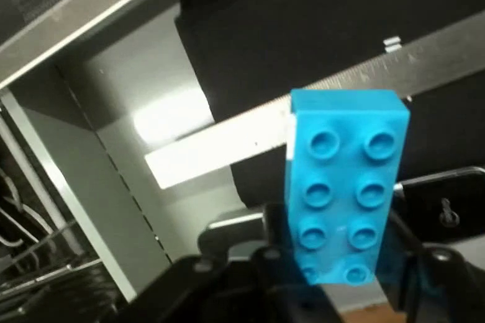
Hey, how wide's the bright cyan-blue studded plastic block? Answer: roughly 0.035 m
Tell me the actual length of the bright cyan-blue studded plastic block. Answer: It's about 0.066 m long.
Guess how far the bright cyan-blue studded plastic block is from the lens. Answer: Roughly 0.144 m.
